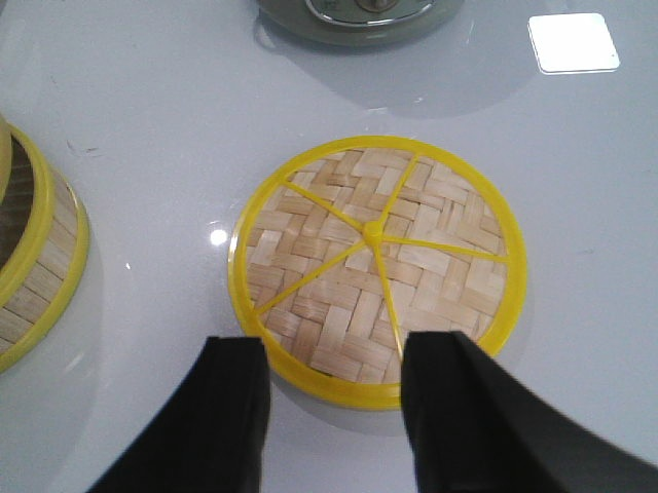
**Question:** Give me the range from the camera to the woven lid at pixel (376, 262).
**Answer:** About 0.355 metres.

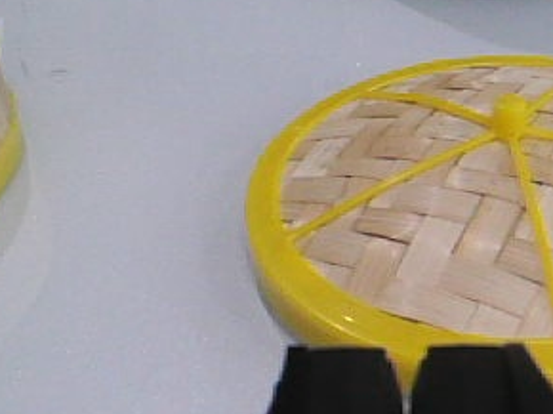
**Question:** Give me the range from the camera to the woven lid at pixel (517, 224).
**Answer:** About 0.335 metres.

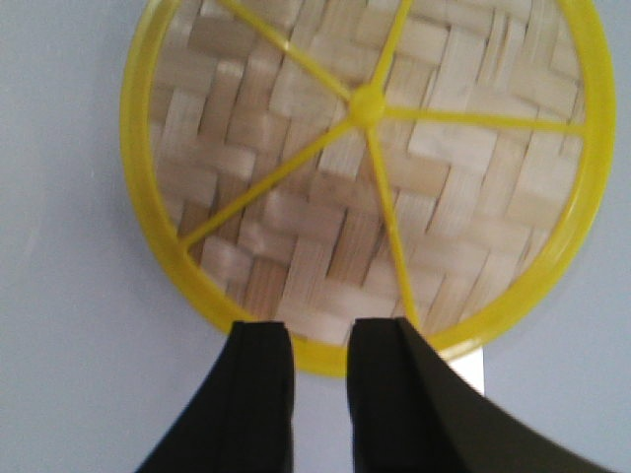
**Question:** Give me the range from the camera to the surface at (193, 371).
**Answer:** About 0.239 metres.

